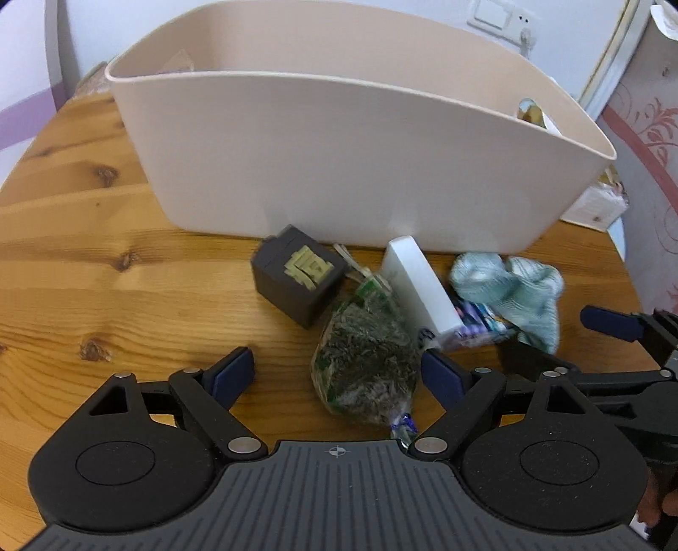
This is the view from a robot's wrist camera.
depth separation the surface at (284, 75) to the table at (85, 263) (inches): 3.1
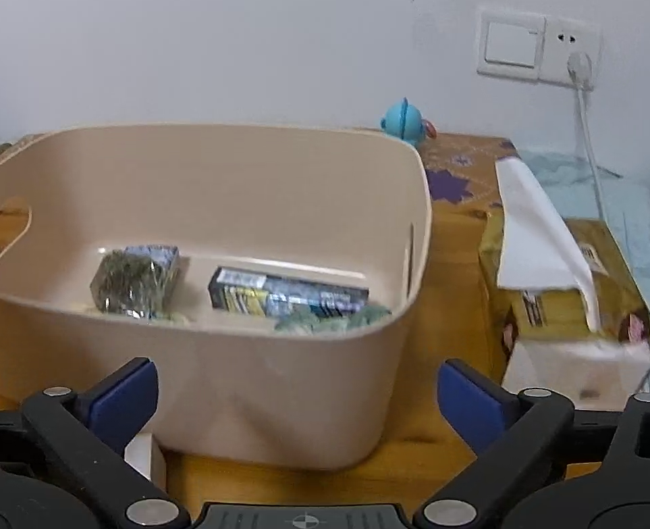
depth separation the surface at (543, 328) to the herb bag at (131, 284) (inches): 2.3
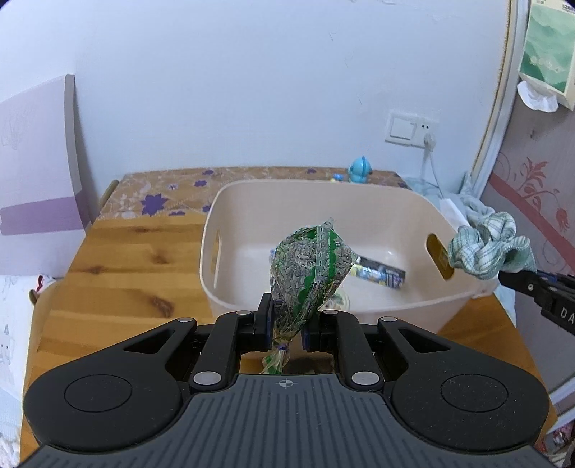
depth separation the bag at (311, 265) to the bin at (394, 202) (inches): 10.5
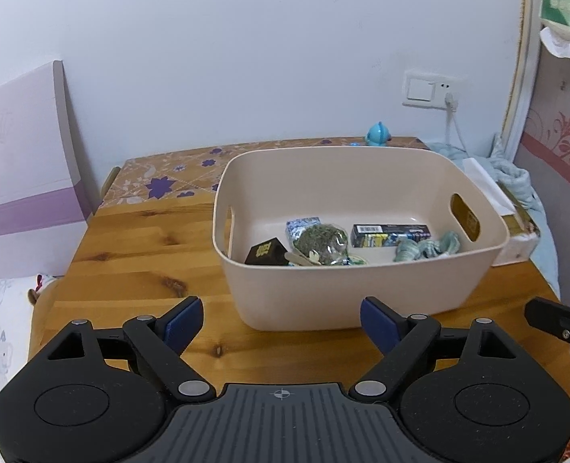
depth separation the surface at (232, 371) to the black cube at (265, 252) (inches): 2.6
